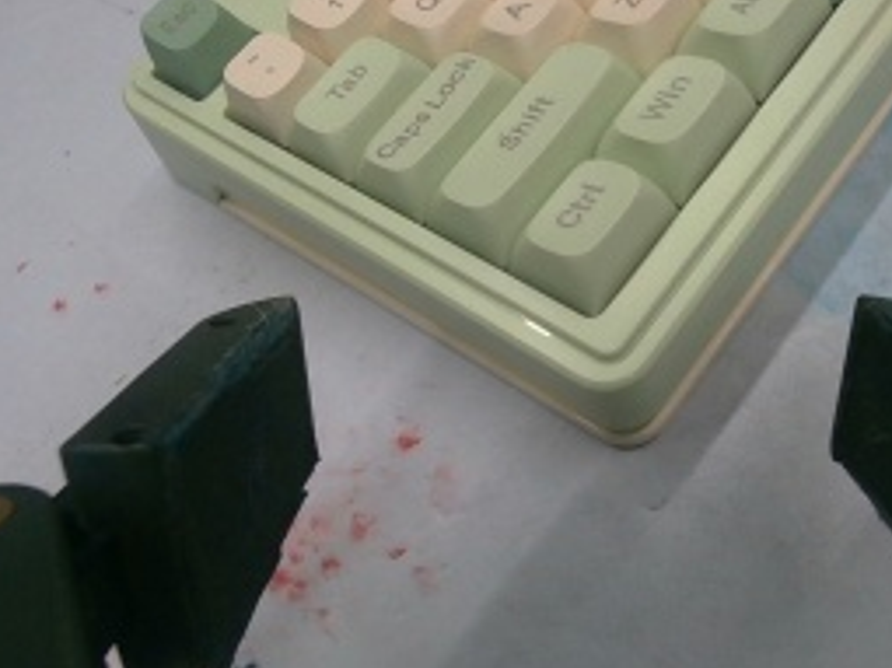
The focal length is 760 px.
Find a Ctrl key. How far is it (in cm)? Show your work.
Location: (592, 229)
Edge pixels: (547, 293), (635, 176)
Span in the image = sqrt((635 - 547)**2 + (293 - 176)**2) = 146 px
True span ~ 2.2 cm
Depth = focal length * true span / span in the image = 760 * 2.2 / 146 = 11.5 cm
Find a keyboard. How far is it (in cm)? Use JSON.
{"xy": [547, 152], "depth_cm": 12.2}
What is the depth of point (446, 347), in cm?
14.8
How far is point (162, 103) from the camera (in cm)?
16.1
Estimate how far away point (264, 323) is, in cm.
9.5
